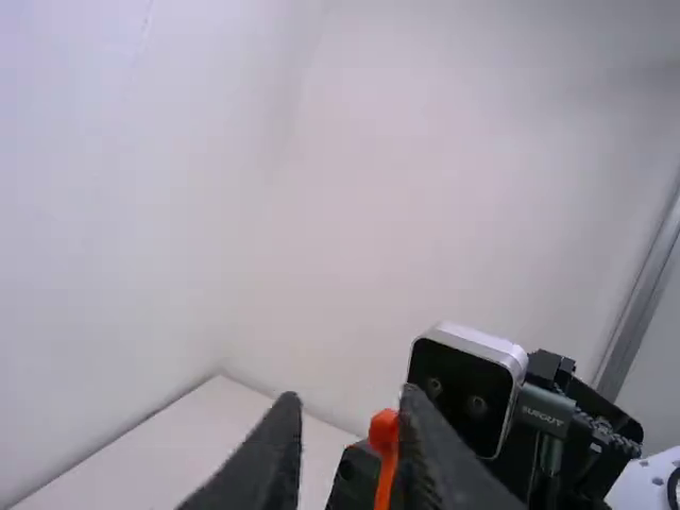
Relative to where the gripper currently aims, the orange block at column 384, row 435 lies 0.8 centimeters to the right and 0.8 centimeters down.
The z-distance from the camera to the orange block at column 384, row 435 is 9.8 centimeters.
